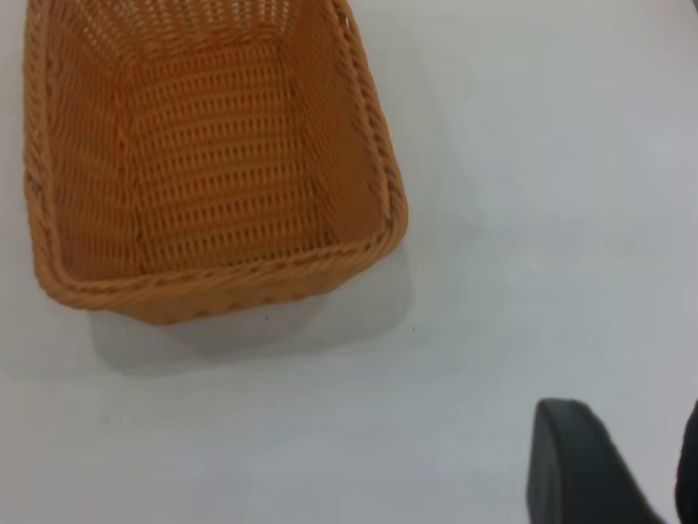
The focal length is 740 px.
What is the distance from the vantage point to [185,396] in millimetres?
440

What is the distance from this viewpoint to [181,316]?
17.04 inches

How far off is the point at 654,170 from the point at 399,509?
11.56 inches

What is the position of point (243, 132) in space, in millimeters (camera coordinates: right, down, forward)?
(-73, -89, 515)

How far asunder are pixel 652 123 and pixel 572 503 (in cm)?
50.6

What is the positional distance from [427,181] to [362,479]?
211 mm

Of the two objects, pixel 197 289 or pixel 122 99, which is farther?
pixel 122 99

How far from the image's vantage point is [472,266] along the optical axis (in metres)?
0.485

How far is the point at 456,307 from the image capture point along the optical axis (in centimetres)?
46.9

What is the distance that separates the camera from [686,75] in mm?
567

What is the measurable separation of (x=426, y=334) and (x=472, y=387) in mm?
43

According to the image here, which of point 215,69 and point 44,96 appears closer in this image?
point 44,96

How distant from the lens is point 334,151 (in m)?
0.458

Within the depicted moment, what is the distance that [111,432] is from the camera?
16.88 inches

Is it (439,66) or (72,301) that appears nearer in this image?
(72,301)

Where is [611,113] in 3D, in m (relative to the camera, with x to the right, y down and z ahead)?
(0.191, -0.108, 0.549)

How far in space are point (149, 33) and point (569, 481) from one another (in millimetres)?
497

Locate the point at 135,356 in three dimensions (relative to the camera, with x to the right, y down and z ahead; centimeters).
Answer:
(-13.1, 5.8, 45.3)

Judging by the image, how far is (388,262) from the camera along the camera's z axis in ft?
1.595

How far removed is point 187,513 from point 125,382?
0.290 ft

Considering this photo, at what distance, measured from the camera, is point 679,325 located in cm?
46.2
